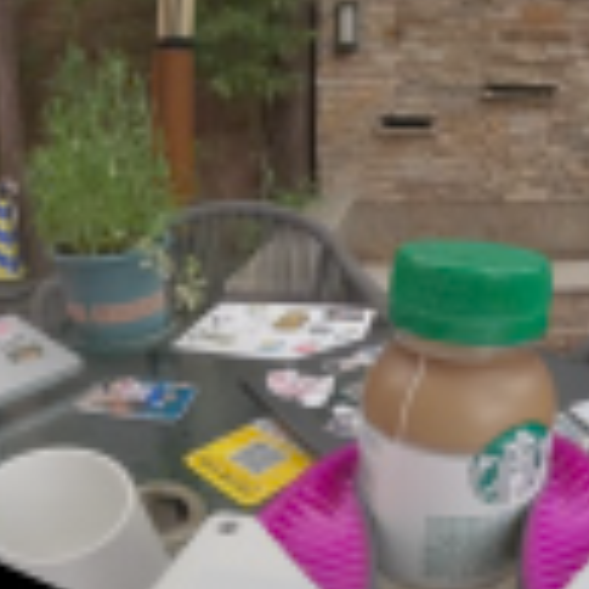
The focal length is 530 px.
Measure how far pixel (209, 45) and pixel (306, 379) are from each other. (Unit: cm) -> ~262.5cm
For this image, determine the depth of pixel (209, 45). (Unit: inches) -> Estimated at 104.6in.
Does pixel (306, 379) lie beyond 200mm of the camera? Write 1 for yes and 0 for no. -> 1
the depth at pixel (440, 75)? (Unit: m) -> Around 3.106m.
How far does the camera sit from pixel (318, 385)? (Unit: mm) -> Roughly 482mm.
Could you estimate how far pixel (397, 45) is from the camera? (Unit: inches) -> It's roughly 121.9in from the lens.
